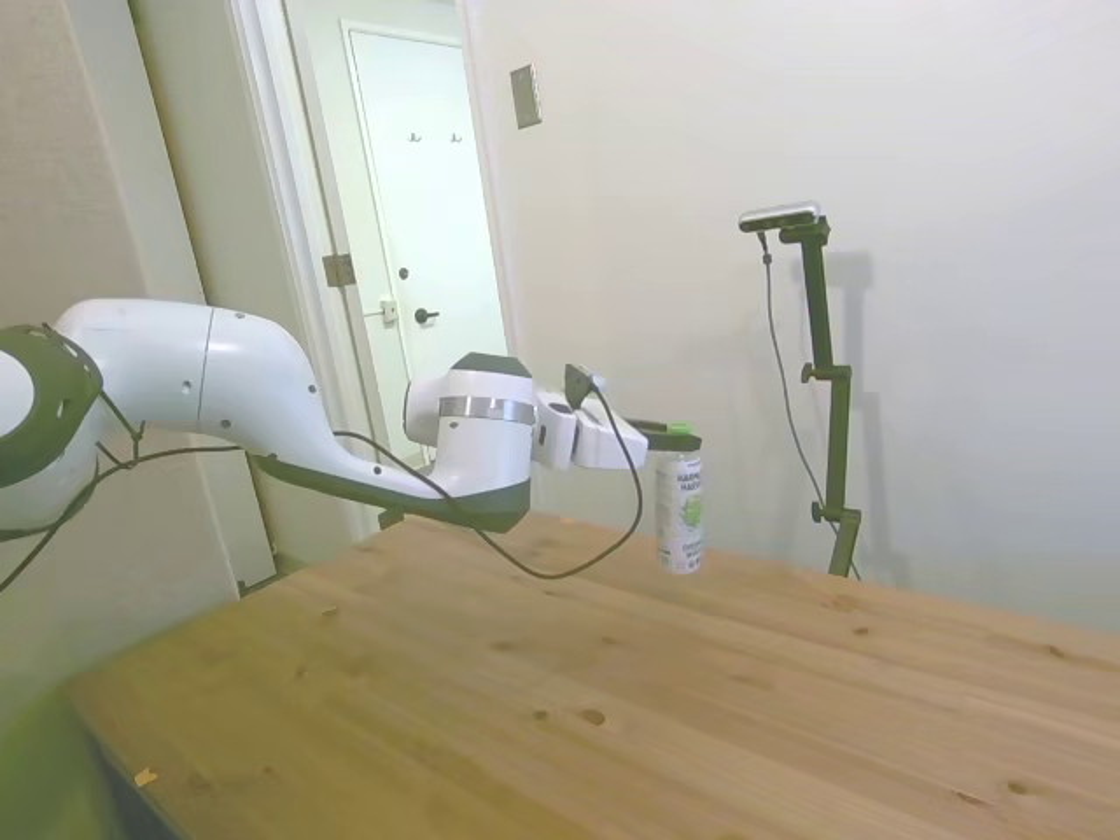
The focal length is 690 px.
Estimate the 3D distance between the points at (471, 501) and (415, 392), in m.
0.165
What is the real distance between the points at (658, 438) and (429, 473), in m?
0.311
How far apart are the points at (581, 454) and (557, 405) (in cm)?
6.7
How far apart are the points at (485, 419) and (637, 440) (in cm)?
17.5
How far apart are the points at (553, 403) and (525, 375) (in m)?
0.089
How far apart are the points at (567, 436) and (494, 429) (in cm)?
10.1
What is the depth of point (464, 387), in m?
0.674
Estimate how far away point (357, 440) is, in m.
0.568
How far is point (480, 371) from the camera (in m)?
0.673
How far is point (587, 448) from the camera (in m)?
0.738
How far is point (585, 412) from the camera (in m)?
0.842
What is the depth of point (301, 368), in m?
0.523
